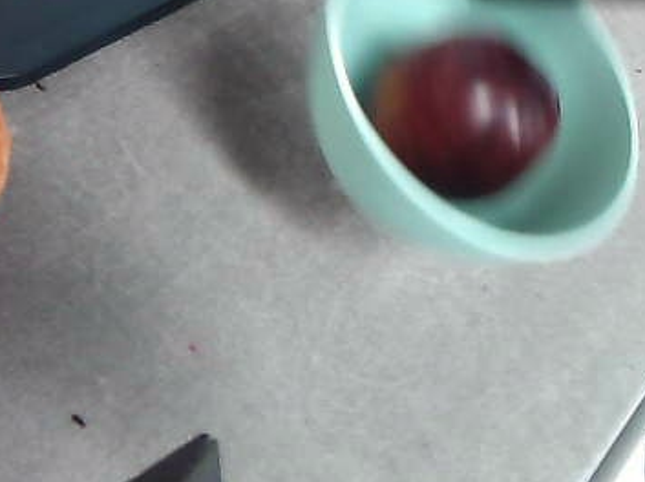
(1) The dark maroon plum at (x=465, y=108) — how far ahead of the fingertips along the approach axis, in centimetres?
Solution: 17.9 cm along the approach axis.
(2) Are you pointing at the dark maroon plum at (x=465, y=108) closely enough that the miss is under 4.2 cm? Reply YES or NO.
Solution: YES
